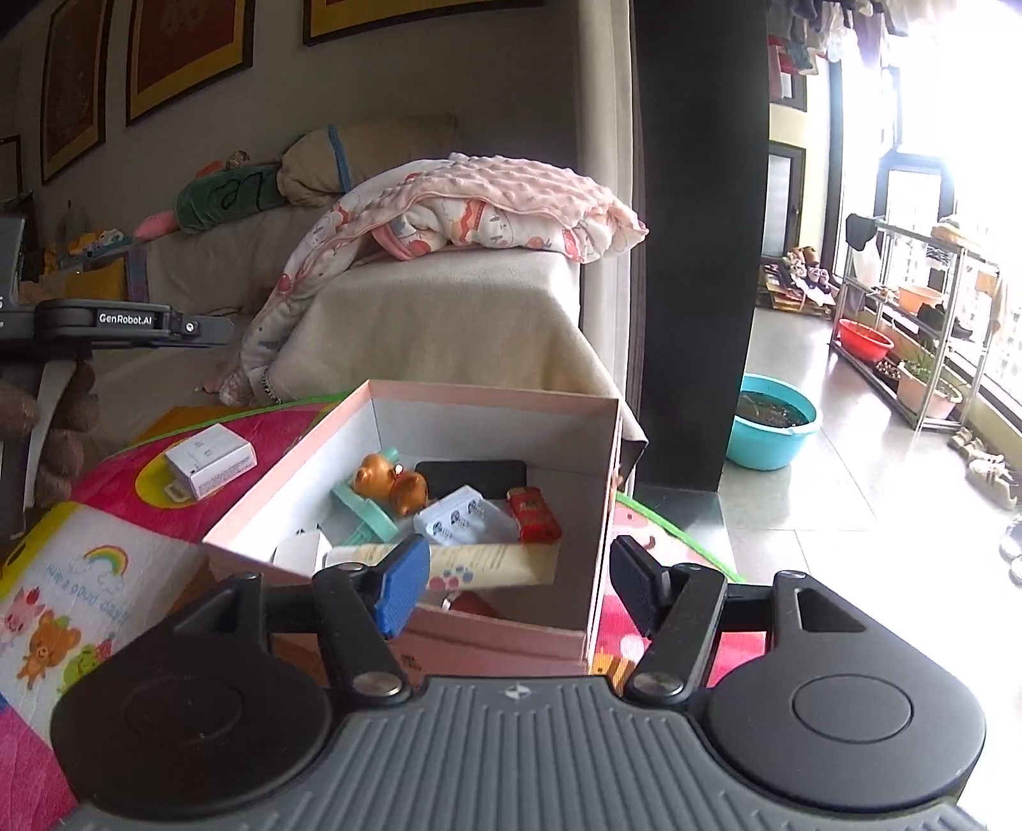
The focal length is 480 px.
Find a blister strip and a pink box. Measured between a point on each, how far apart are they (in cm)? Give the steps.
Blister strip: at (462, 518), depth ≈ 30.1 cm
Pink box: at (446, 399), depth ≈ 35.1 cm
Gap across the image ≈ 8.2 cm
Depth gap = 35.1 − 30.1 = 5.0 cm
Straight-line distance = √(gap across the image² + depth gap²) = √(8.2² + 5.0²) = 9.6 cm
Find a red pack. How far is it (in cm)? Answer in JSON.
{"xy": [533, 511], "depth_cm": 28.6}
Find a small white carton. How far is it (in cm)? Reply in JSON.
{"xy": [211, 461], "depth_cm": 34.2}
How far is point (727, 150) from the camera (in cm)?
73.2
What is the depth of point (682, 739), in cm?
4.5
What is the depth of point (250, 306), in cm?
97.6
